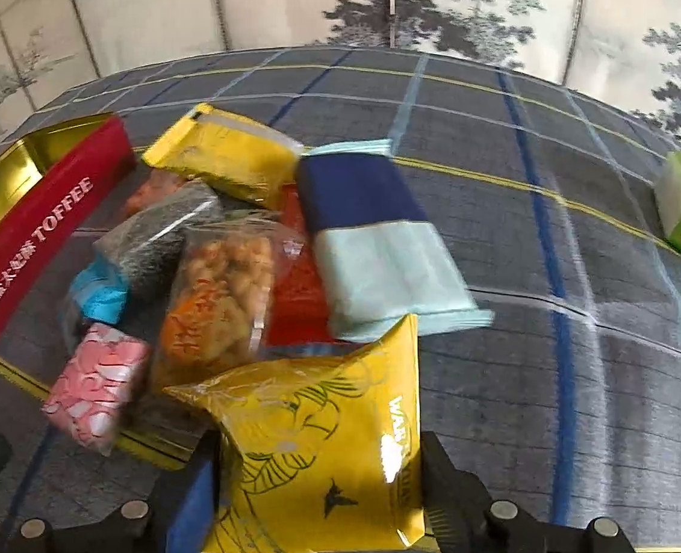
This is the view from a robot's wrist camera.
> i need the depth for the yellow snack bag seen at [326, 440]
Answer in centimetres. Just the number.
8.7
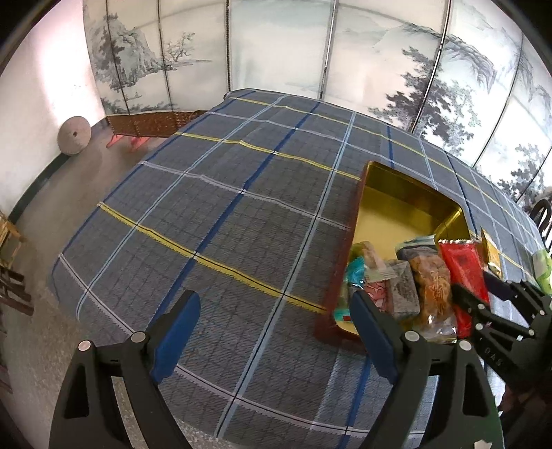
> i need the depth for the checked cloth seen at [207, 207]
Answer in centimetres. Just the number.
25.9
